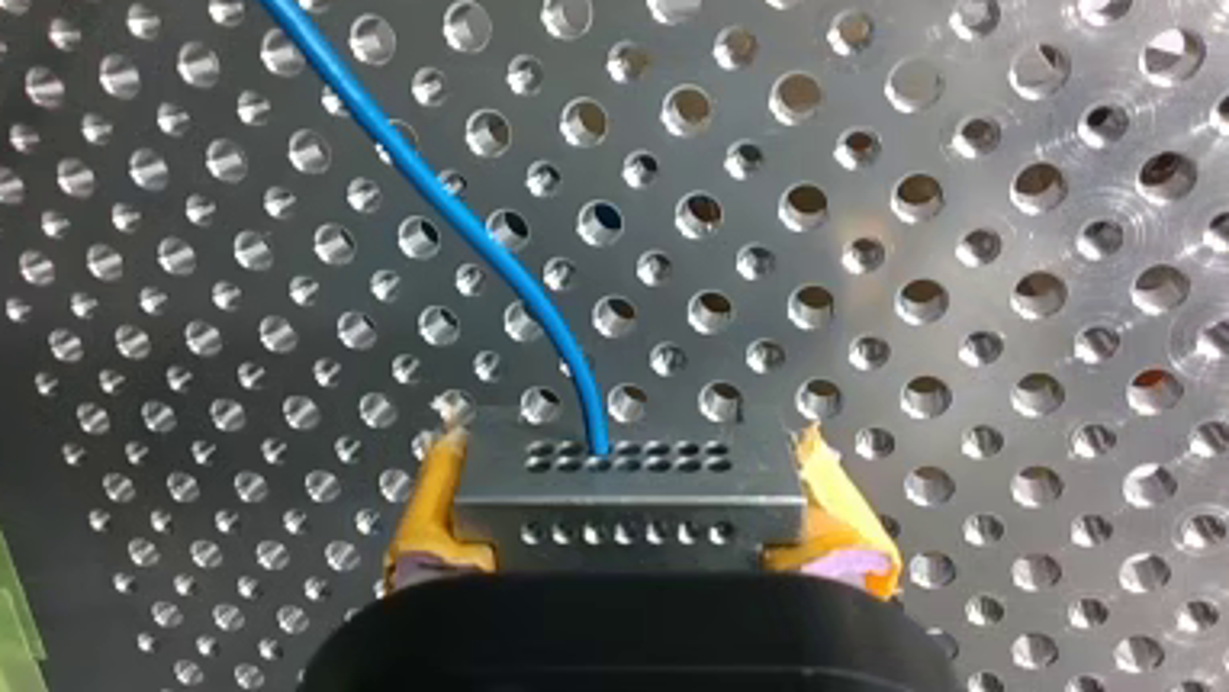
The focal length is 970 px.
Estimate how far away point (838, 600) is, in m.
0.08
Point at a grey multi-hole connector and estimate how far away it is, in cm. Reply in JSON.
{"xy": [680, 503], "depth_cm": 11.2}
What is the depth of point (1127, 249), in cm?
17.1
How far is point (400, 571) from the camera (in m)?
0.12
